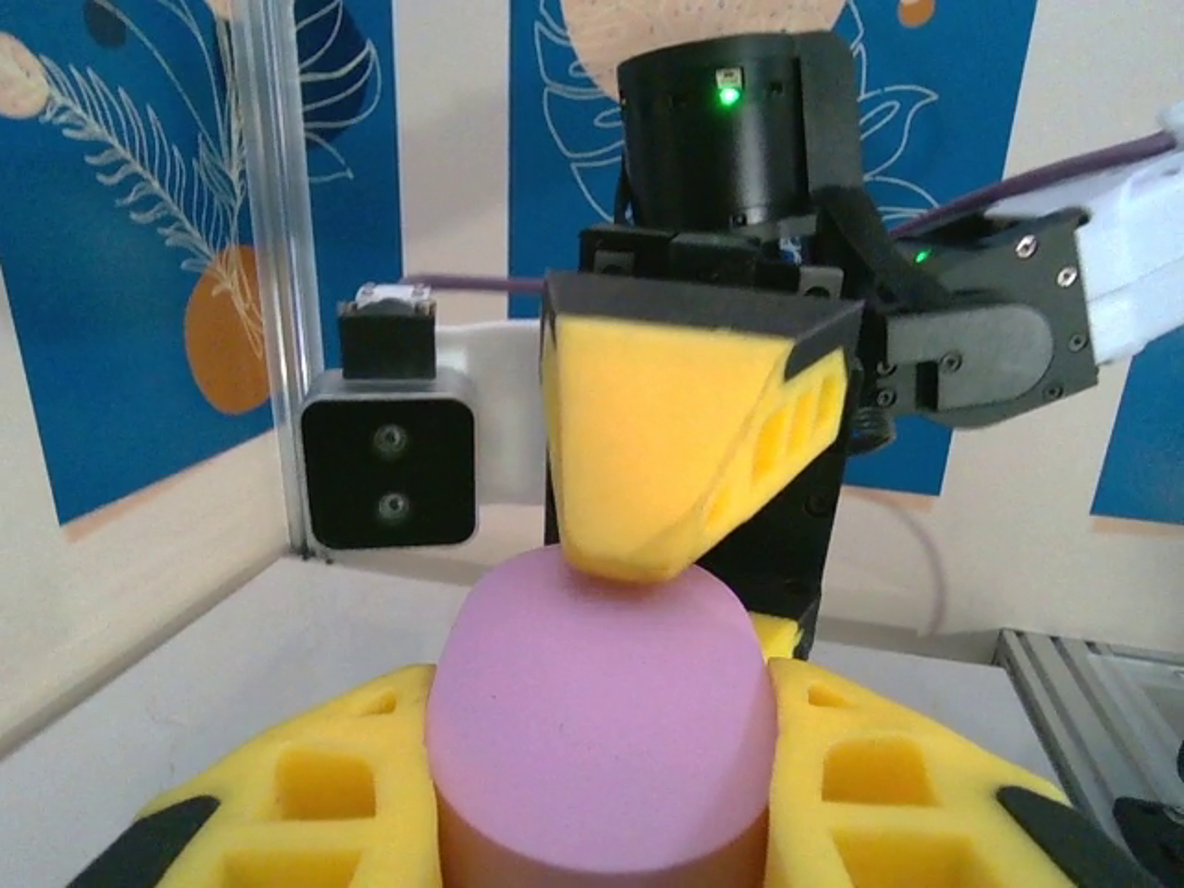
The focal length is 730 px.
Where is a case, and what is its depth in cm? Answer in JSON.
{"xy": [602, 711], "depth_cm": 7.3}
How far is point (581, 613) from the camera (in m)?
0.09
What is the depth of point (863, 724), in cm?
7.2
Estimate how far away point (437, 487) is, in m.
0.18
